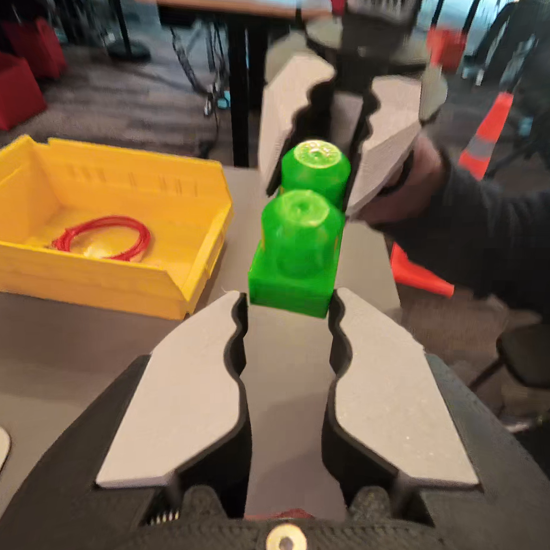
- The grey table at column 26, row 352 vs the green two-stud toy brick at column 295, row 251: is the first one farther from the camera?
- Yes
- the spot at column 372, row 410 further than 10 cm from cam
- No
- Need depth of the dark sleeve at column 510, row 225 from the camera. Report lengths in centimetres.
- ~32.5 cm
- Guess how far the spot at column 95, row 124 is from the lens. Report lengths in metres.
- ~2.428 m
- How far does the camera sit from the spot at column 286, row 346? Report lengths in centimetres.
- ~39.1 cm
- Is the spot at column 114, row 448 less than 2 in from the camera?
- No
